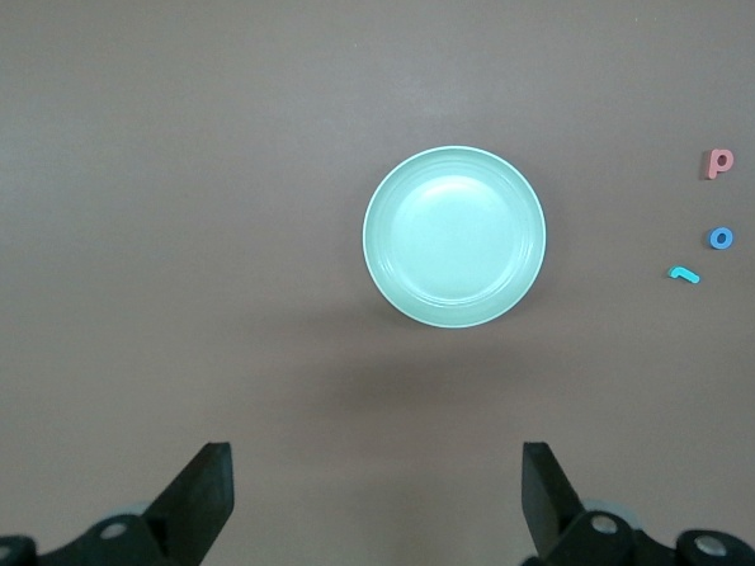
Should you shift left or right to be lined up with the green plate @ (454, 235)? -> Right
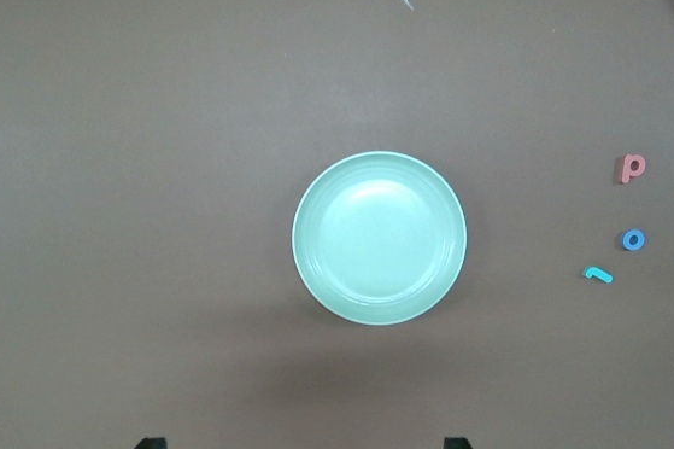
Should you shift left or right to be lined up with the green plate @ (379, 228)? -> Right
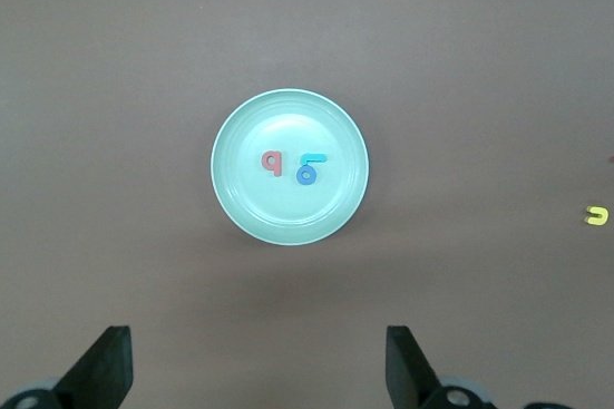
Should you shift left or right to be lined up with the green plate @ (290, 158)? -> Right
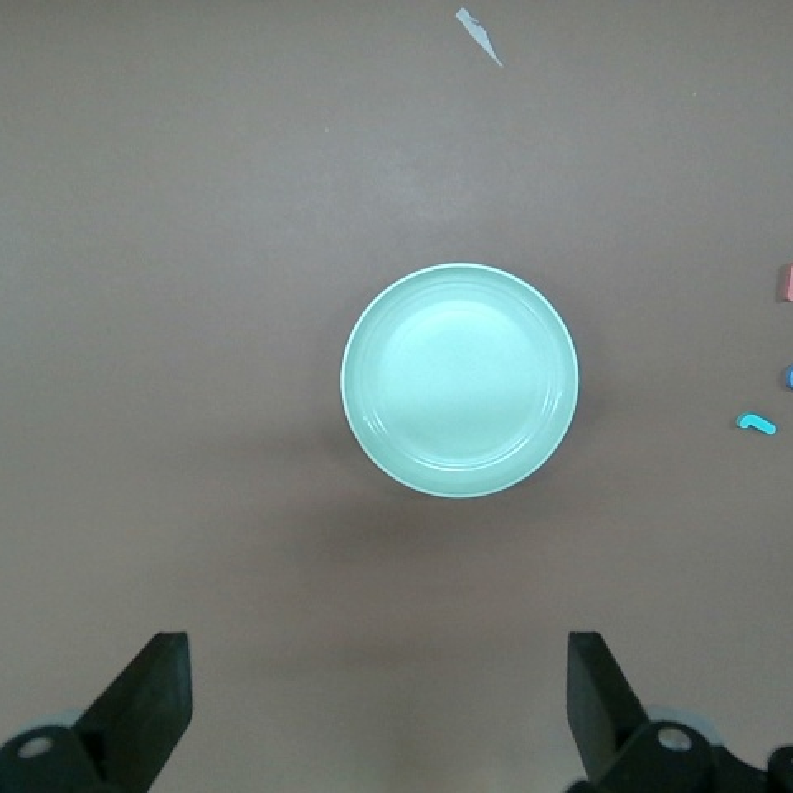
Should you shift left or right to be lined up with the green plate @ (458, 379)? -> Right
